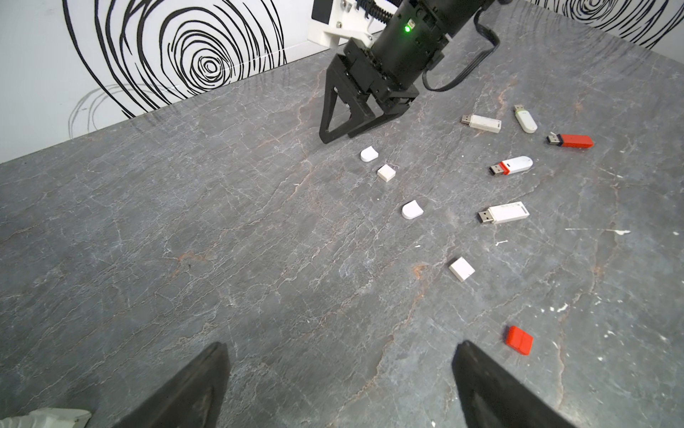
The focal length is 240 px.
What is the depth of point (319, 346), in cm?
21.9
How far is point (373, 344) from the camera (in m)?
0.22
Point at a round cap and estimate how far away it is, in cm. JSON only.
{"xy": [412, 209], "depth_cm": 28.1}
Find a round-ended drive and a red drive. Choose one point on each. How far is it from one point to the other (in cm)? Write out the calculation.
Round-ended drive: at (512, 165), depth ≈ 30.8 cm
Red drive: at (572, 141), depth ≈ 32.5 cm
Offset in the image plane ≈ 10.0 cm
Depth offset = 32.5 - 30.8 = 1.7 cm
Distance = sqrt(offset in the image plane^2 + depth offset^2) = sqrt(10.0^2 + 1.7^2) = 10.1 cm
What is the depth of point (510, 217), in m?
0.27
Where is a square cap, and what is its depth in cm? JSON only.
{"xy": [461, 268], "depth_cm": 24.3}
